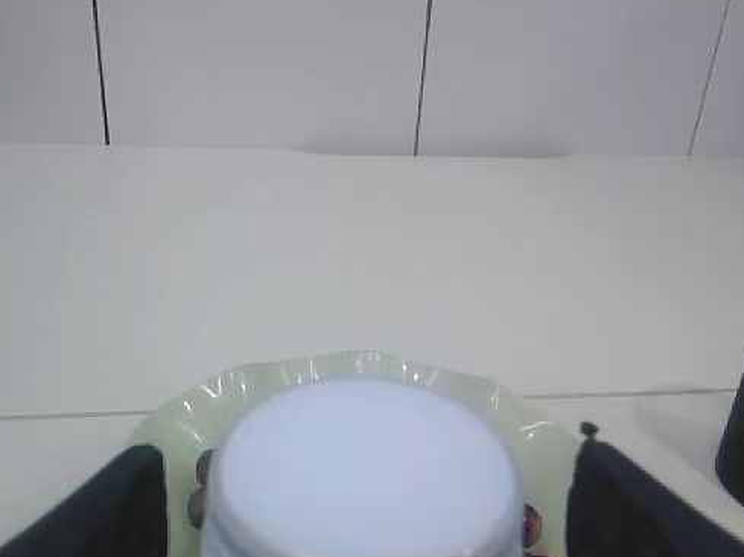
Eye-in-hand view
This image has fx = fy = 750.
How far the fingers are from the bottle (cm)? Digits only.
4
